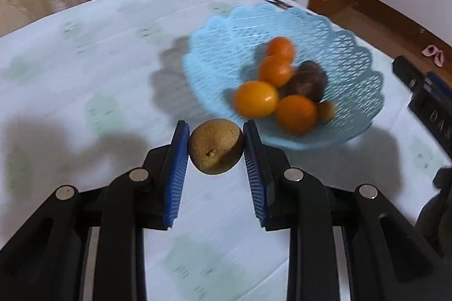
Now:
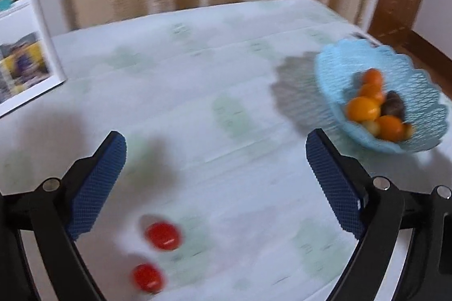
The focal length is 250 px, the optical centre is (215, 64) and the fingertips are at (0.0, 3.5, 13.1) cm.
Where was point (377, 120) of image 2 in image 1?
[277, 104]
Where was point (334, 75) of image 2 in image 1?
[229, 51]
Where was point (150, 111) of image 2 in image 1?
[30, 121]
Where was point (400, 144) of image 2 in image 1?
[307, 134]
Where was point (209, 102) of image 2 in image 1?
[83, 103]
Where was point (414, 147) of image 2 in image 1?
[338, 131]
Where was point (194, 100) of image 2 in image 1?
[71, 103]
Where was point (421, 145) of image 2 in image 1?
[347, 128]
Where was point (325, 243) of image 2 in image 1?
[205, 266]
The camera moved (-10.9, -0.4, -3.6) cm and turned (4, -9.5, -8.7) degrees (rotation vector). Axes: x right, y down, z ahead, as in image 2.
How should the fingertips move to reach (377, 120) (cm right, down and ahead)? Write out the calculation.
Same point in image 1: (277, 104)
Lens distortion: too large to triangulate
Depth ≈ 25.4 cm
Right of the camera ≈ 19.9 cm
Down from the camera ≈ 6.9 cm
Offset = (right, down, depth) - fingertips = (19.9, 6.9, 25.4) - (0.0, 3.5, 13.1) = (19.9, 3.4, 12.3) cm
Is that point where the fingertips would close? no
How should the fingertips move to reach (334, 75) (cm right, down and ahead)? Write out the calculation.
Same point in image 1: (229, 51)
Lens distortion: too large to triangulate
Depth ≈ 33.6 cm
Right of the camera ≈ 17.3 cm
Down from the camera ≈ 1.6 cm
Offset = (right, down, depth) - fingertips = (17.3, 1.6, 33.6) - (0.0, 3.5, 13.1) = (17.3, -1.9, 20.5) cm
Is that point where the fingertips would close? no
